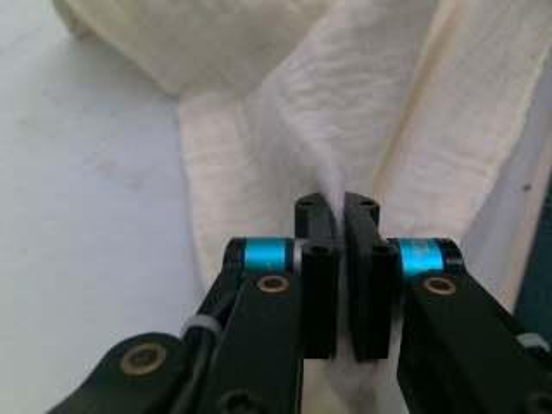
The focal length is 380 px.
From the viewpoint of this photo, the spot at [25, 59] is 0.20 m away.
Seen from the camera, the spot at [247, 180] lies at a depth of 0.15 m.
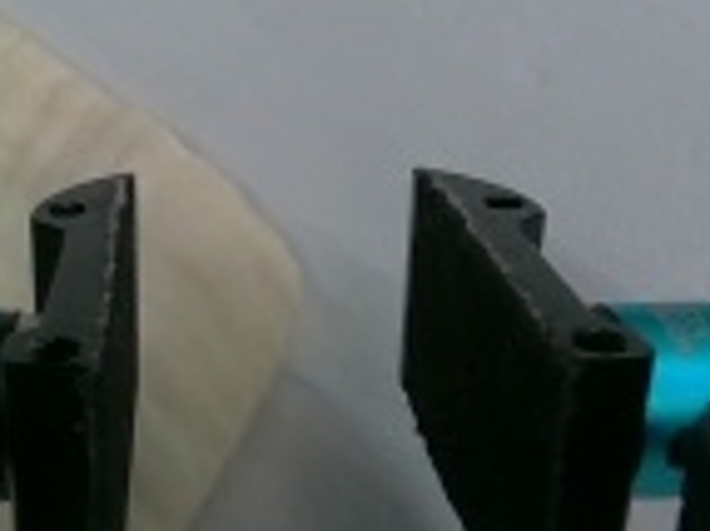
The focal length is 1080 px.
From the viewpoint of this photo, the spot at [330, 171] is 0.13 m away.
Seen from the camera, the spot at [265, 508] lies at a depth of 0.12 m.
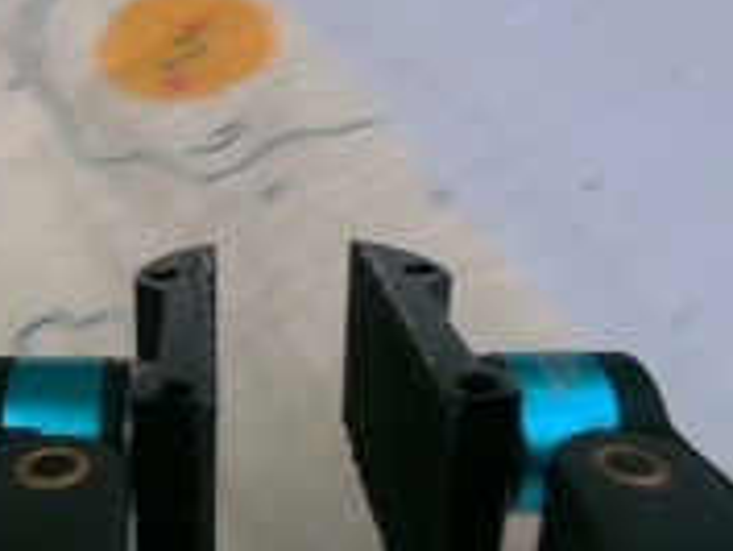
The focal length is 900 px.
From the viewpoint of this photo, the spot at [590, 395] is 0.08 m away.
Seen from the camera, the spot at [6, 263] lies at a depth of 0.17 m.
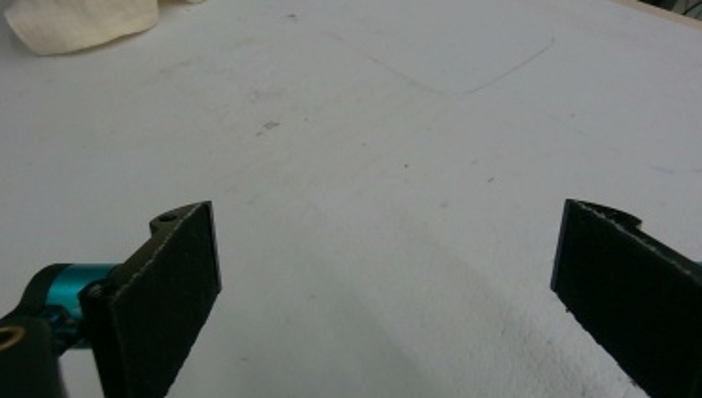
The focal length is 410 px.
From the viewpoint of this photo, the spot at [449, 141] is 0.24 m away.
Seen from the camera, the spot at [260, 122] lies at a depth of 0.24 m.
